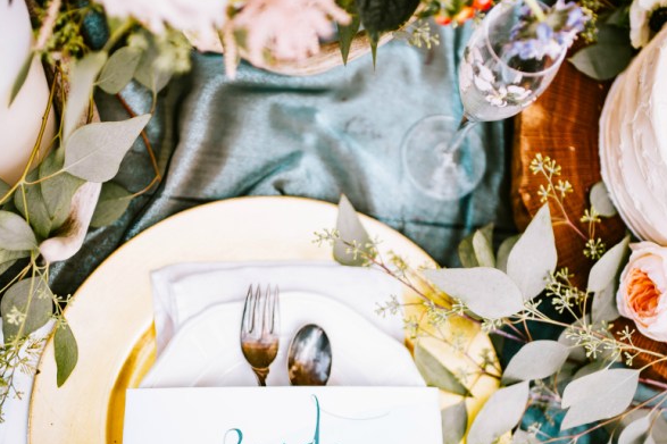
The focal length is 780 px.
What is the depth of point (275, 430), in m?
0.519
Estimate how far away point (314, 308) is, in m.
0.545
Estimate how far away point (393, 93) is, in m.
0.653
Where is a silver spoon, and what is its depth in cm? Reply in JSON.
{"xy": [307, 375], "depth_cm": 53.3}
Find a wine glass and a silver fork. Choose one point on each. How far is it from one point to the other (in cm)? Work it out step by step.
Wine glass: pixel (486, 95), depth ~ 50.6 cm
Silver fork: pixel (259, 346), depth ~ 53.1 cm
Difference in the image plane ~ 22.5 cm
Depth difference = 53.1 - 50.6 = 2.5 cm
Total distance = sqrt(difference in the image plane**2 + depth difference**2) = sqrt(22.5**2 + 2.5**2) = 22.6 cm
